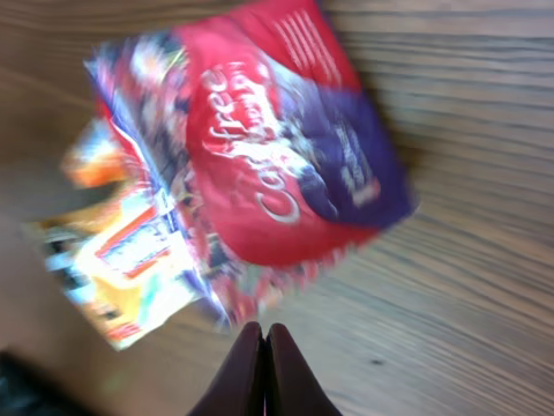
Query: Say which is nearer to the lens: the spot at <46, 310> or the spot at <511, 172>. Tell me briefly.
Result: The closer one is the spot at <511, 172>.
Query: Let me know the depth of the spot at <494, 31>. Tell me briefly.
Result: 19.1 cm or so.
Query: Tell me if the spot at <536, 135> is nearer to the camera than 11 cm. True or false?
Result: false
